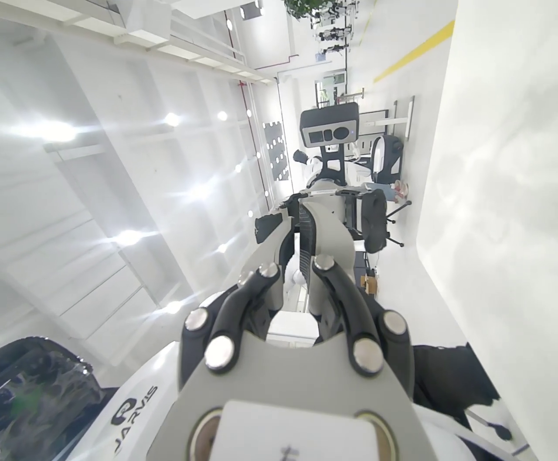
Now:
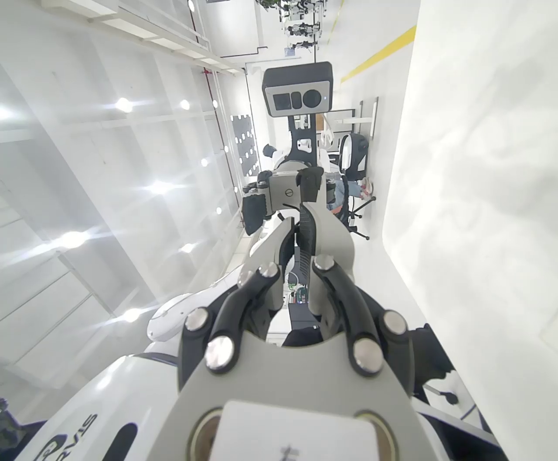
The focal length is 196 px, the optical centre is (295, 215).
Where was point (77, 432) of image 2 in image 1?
[143, 398]
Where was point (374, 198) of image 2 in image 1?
[409, 202]
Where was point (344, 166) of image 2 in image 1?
[376, 170]
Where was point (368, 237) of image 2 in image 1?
[402, 244]
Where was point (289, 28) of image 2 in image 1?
[320, 34]
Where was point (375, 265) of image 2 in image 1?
[409, 274]
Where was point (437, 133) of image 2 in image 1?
[471, 143]
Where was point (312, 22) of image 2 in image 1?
[343, 25]
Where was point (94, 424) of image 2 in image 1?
[155, 394]
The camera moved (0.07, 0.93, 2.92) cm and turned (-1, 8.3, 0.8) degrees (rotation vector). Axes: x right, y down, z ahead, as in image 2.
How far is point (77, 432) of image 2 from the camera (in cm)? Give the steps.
Match in image 1: (143, 398)
Lens distortion: too large to triangulate
Estimated depth ≈ 25.0 cm
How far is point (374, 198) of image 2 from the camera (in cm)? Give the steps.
Match in image 1: (409, 202)
Lens distortion: small
Without the rotation = (409, 202) rotated by (1, -8.3, -0.8) degrees = (374, 198)
Shift in x = 374 - 374 = 0 px, too small to triangulate
Estimated depth ≈ 259.3 cm
